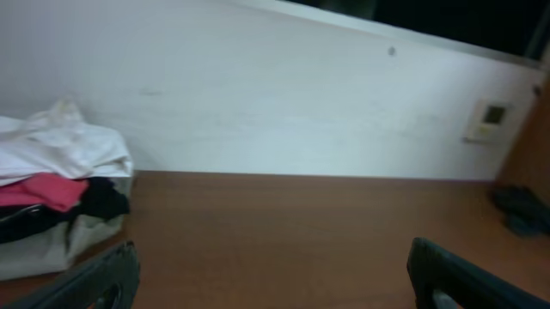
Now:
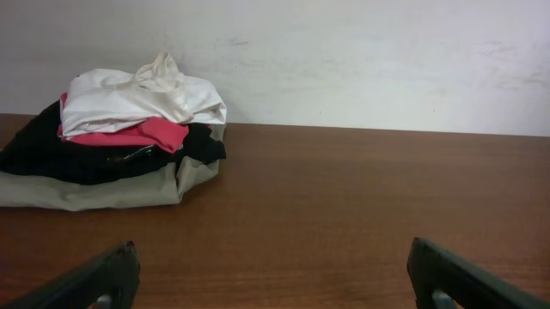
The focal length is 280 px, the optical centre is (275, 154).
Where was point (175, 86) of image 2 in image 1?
[73, 139]
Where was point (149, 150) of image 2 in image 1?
[33, 210]
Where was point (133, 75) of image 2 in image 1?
[24, 123]
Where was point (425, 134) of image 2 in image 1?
[329, 178]
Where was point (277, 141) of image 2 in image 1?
[189, 189]
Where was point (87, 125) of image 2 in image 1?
out of view
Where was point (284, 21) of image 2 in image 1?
[196, 76]
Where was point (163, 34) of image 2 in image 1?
[66, 80]
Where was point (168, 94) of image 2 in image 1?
[62, 149]
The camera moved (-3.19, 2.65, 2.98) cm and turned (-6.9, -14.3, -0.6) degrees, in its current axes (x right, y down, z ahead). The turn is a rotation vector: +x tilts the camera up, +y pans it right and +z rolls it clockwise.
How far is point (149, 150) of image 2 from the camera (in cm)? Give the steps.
In image 1: (33, 210)
Lens distortion: small
Corrected for the turn = (33, 210) rotated by (6.9, 14.3, 0.6) degrees = (137, 168)
Shift in y = 168 - 150 = 18 px
Pixels from centre = 168 - 154 = 14 px
Depth = (focal length · move down - pixels from centre · move ahead) / shift = (280 · 2.65 - 14 · 2.98) / 18 = (742 - 41.72) / 18 = 700.28 / 18 = 38.9 cm
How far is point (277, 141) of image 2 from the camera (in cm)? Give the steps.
In image 1: (189, 189)
Lens distortion: small
Corrected for the turn = (189, 189) rotated by (6.9, 14.3, 0.6) degrees = (262, 154)
Shift in x = 262 - 277 = -15 px
Pixels from centre = 262 - 275 = -13 px
Depth = (focal length · move right - pixels from centre · move ahead) / shift = (280 · (-3.19) - (-13) · 2.98) / (-15) = (-893.2 - (-38.74)) / (-15) = -854.46 / (-15) = 57.0 cm
